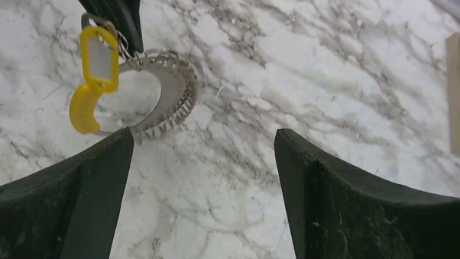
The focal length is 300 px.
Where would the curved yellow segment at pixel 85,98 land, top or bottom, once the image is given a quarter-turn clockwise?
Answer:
top
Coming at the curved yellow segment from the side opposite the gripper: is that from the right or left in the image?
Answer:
left
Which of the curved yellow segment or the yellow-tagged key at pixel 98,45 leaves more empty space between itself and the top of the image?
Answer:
the curved yellow segment
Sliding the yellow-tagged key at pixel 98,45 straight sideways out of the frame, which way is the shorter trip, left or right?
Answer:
left
